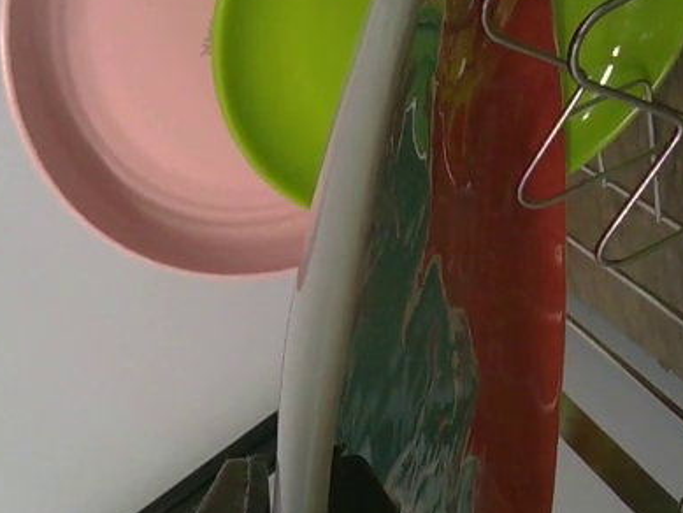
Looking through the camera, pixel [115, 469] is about 19.9 inches away.
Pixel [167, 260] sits 10.7 inches from the camera.
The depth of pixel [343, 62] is 8.8 inches.
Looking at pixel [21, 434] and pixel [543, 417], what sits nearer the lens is pixel [543, 417].
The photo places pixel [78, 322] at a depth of 16.6 inches.
